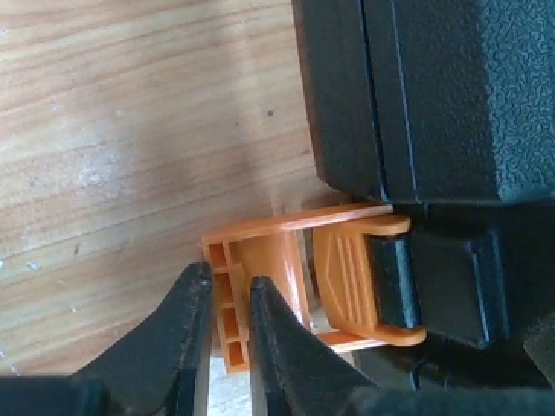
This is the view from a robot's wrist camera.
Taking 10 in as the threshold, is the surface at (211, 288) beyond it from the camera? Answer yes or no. no
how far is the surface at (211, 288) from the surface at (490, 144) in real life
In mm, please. approx. 63 mm
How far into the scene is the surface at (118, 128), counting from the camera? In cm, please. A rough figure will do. approx. 14 cm
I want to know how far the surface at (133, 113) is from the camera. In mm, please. approx. 138 mm
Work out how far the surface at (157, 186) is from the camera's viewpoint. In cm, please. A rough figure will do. approx. 14 cm
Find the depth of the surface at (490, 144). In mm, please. approx. 111 mm
